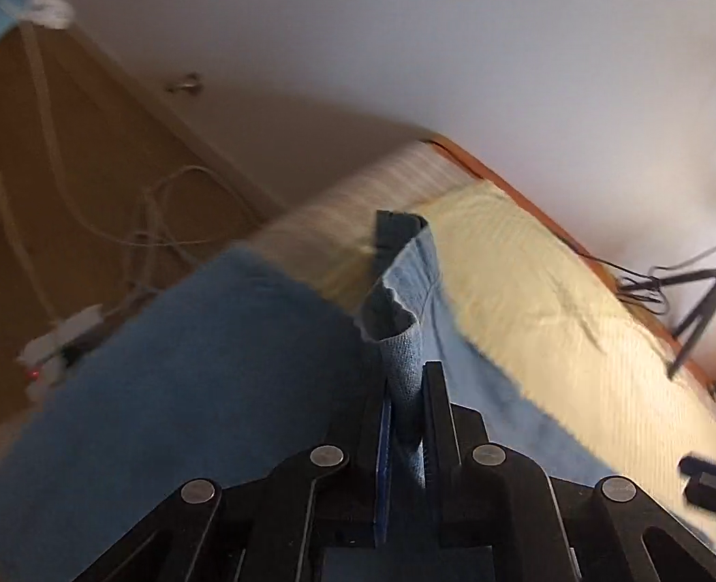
What's the depth to the surface at (305,40)?

approx. 0.570 meters

which one is more distant the surface at (438,203) or the surface at (425,1)

the surface at (425,1)

Compute the depth of the surface at (547,234) in camera coordinates.

approx. 0.479 meters

between the surface at (486,136) and the surface at (469,217) which is further from camera

the surface at (486,136)

What's the depth of the surface at (637,21) in this frame?

approx. 0.360 meters

